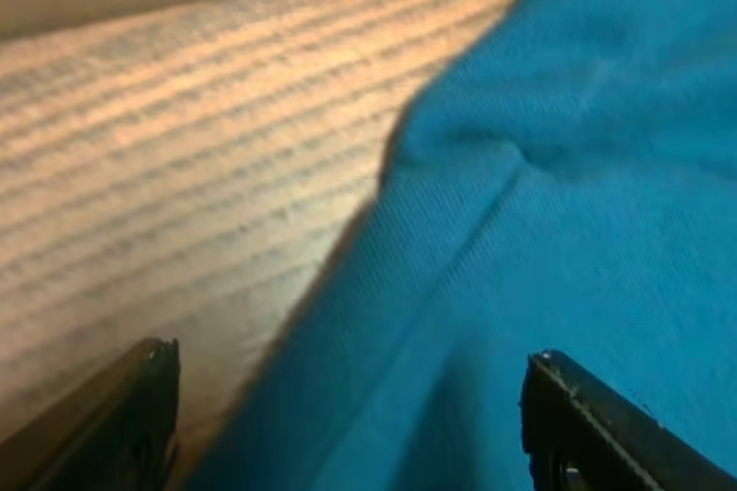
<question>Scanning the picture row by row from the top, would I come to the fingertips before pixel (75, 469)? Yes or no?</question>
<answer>yes</answer>
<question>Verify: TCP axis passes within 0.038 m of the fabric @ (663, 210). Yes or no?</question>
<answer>no</answer>
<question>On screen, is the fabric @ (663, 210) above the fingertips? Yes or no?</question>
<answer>yes</answer>
